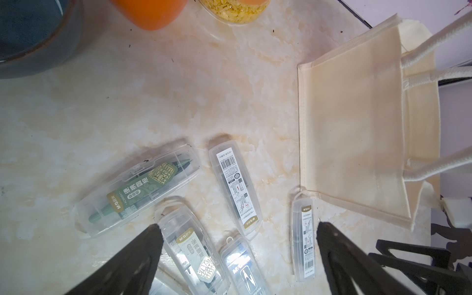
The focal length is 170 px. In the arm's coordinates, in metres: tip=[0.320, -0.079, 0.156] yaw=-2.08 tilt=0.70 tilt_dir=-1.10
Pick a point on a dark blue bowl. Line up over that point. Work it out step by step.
Dark blue bowl: pixel (46, 47)
Going straight down, the gripper lands at: (192, 191)
Offset right in the picture ~ -0.123 m
Offset up in the picture ~ 0.119 m
Picture right, in the arm's axes = (cos(yaw), sin(yaw)) = (cos(-2.08), sin(-2.08)) = (-0.487, -0.873)
Picture up, in the arm's axes = (-sin(yaw), cos(yaw)) = (0.873, -0.487)
Move = offset right * picture right + offset up * picture up = -0.123 * (-0.487, -0.873) + 0.119 * (0.873, -0.487) = (0.164, 0.049) m
New position = tip + move = (0.320, -0.079) + (0.164, 0.049) = (0.484, -0.030) m
Length of the move = sqrt(0.164**2 + 0.049**2) = 0.171 m
Lined up to begin with (within 0.02 m)? 0.171 >= 0.02, so no
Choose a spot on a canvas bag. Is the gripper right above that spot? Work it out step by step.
Canvas bag: pixel (371, 163)
Going straight down, the gripper lands at: (192, 191)
Offset right in the picture ~ 0.202 m
Offset up in the picture ~ 0.034 m
Picture right, in the arm's axes = (cos(yaw), sin(yaw)) = (cos(-2.08), sin(-2.08)) = (-0.487, -0.873)
Picture up, in the arm's axes = (-sin(yaw), cos(yaw)) = (0.873, -0.487)
Move = offset right * picture right + offset up * picture up = 0.202 * (-0.487, -0.873) + 0.034 * (0.873, -0.487) = (-0.069, -0.193) m
New position = tip + move = (0.320, -0.079) + (-0.069, -0.193) = (0.251, -0.272) m
Length of the move = sqrt((-0.069)**2 + (-0.193)**2) = 0.205 m
Lined up (within 0.02 m)? 0.205 >= 0.02, so no
